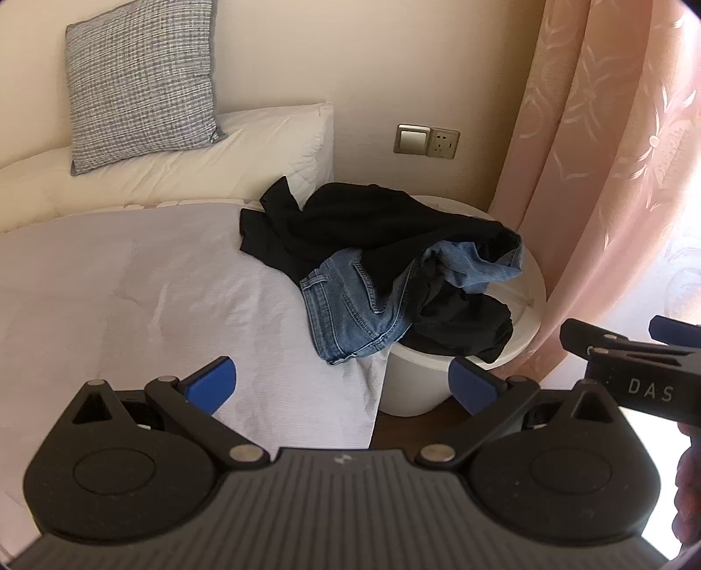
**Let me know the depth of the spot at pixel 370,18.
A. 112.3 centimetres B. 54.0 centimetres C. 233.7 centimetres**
B.

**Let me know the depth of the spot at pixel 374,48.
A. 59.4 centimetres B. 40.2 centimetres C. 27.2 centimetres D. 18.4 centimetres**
A.

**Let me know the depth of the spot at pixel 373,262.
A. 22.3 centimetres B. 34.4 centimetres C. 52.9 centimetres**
C.

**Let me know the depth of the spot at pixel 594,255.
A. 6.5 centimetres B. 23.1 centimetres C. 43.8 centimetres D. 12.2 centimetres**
C.

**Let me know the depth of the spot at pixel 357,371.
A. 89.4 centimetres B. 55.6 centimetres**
B.

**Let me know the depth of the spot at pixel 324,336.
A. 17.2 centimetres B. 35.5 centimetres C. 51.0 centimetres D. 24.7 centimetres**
C.

